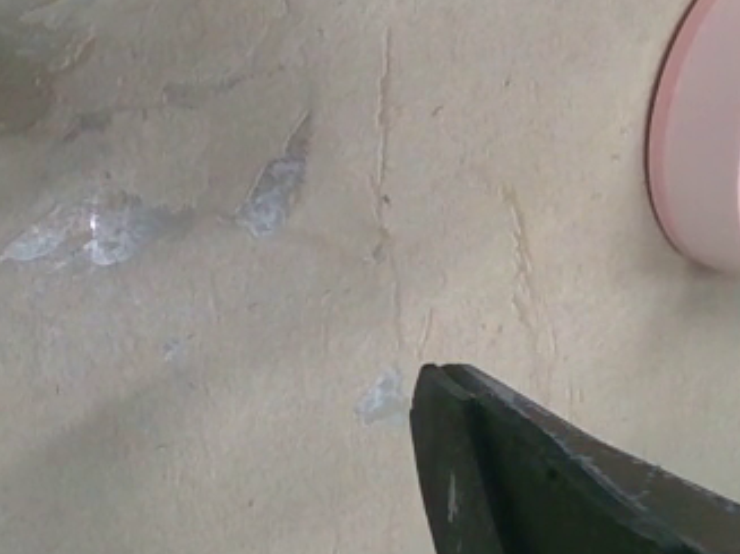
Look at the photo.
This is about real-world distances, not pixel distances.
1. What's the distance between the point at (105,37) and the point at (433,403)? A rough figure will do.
It's about 4 in.
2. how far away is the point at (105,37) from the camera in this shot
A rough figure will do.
Maybe 7 in.
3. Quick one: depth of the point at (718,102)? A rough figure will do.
It's about 10 in away.
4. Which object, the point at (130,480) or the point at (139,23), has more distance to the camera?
The point at (130,480) is further.
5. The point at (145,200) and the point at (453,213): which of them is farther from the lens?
That's the point at (453,213).
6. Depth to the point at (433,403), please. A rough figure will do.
Looks like 6 in.
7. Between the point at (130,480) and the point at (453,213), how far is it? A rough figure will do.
Estimated: 4 in.
